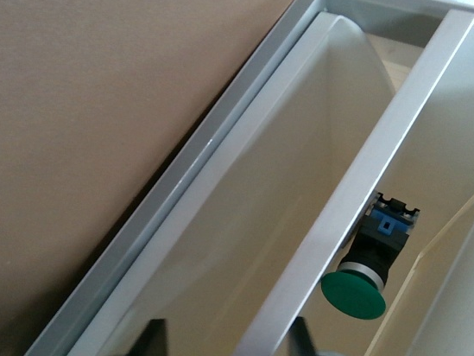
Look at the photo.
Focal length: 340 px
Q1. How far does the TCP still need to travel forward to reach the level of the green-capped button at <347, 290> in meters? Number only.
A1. 0.050

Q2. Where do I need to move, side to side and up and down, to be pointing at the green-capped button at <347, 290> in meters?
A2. 0.073 to the right, then 0.005 up

